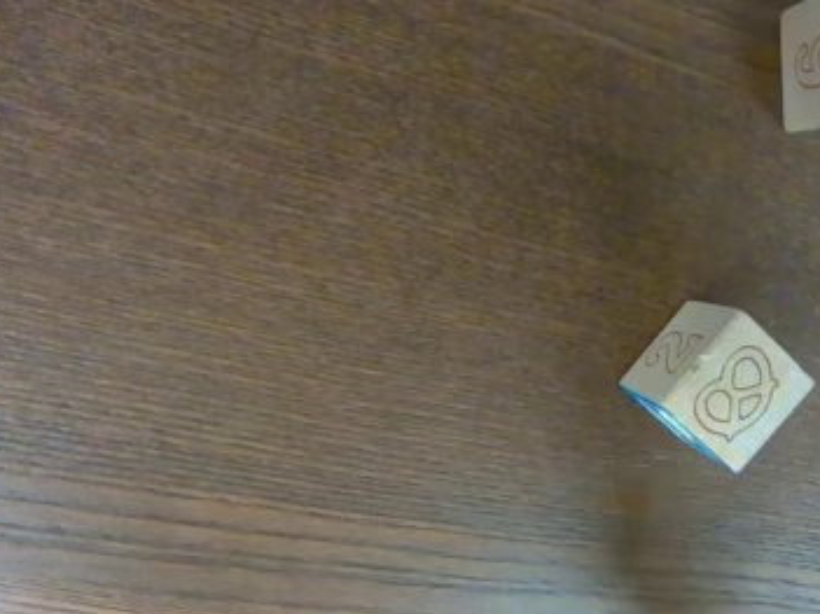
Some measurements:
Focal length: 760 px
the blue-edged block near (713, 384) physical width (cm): 3.9
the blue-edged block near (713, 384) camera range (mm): 186
